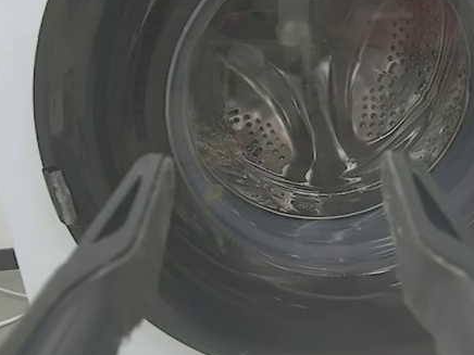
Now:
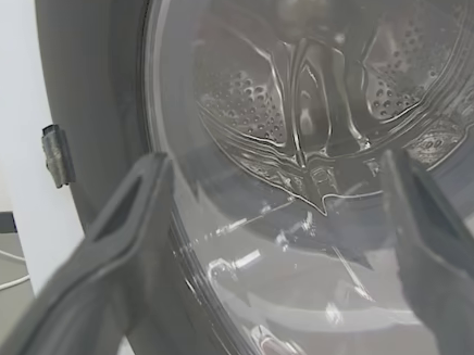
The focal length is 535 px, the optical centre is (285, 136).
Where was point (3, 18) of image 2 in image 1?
out of view
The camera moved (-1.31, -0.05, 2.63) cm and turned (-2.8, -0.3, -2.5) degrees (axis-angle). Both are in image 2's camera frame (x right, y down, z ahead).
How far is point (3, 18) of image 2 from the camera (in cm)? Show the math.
In image 1: out of view, so can't triangulate
Depth by eye ≈ 38.9 cm
